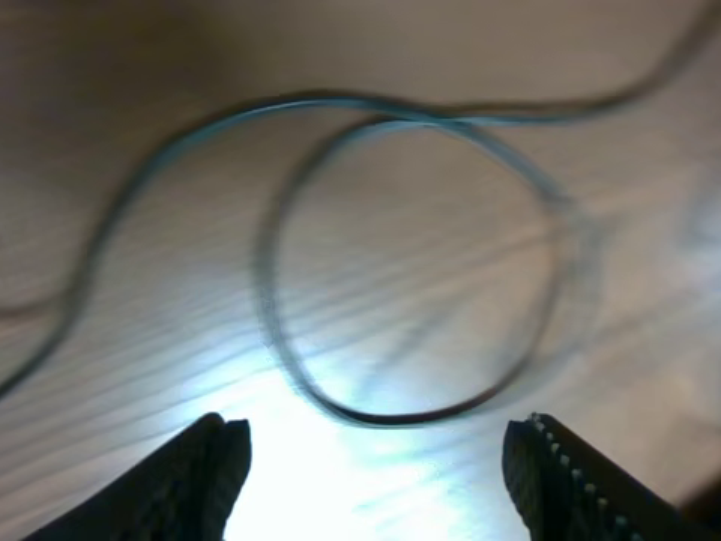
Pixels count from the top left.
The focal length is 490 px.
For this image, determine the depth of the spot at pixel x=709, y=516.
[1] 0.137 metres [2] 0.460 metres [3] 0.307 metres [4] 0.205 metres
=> [3] 0.307 metres
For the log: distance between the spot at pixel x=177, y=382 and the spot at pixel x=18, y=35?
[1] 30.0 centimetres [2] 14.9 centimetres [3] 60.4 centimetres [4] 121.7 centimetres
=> [2] 14.9 centimetres
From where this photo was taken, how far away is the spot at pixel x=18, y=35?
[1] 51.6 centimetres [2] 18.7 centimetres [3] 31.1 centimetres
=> [2] 18.7 centimetres
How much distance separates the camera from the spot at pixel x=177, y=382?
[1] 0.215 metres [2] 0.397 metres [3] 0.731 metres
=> [1] 0.215 metres
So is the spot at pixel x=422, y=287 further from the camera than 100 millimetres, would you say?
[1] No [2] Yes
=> [2] Yes
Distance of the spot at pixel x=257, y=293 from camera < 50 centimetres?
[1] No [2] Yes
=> [2] Yes
